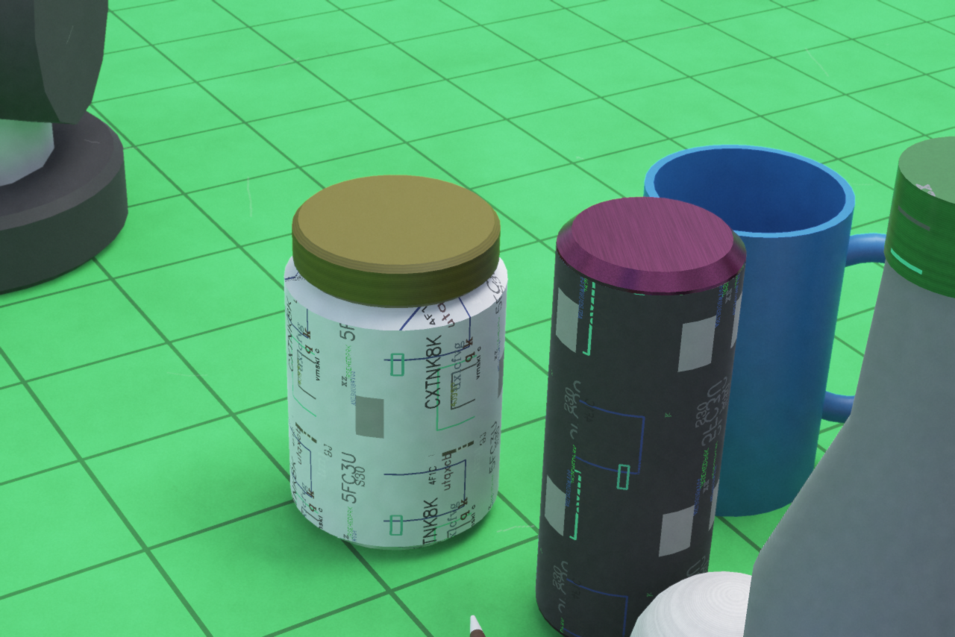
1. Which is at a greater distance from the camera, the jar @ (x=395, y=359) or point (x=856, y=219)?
point (x=856, y=219)
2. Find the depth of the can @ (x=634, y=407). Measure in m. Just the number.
0.481
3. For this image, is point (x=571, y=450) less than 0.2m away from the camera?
No.
